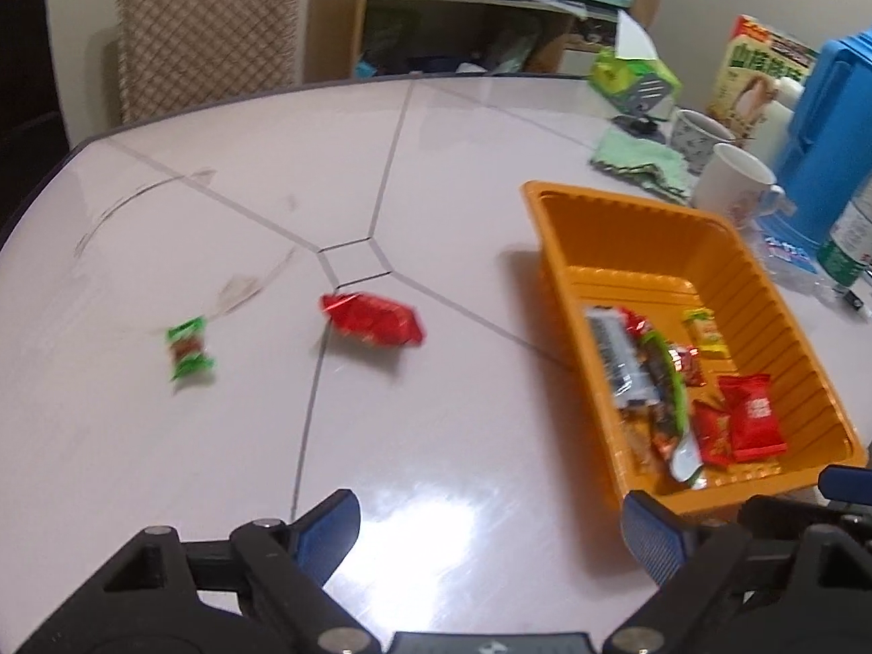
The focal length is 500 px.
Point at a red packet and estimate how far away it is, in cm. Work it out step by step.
Pixel: (375, 318)
Edge pixels: (321, 307), (424, 333)
Span in pixels = sqrt((424 - 321)^2 + (333 - 307)^2) = 106 px
Physical span ≈ 7.0 cm
Depth = focal length * physical span / span in pixels = 500 * 7.0 / 106 = 33.0 cm
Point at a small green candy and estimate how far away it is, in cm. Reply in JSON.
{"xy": [188, 349], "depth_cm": 28.0}
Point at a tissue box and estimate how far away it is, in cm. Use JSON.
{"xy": [633, 78], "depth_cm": 66.7}
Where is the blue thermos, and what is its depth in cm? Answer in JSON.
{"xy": [848, 119], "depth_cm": 42.9}
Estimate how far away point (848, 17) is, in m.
0.710
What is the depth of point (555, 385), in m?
0.349
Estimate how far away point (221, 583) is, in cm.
8.3
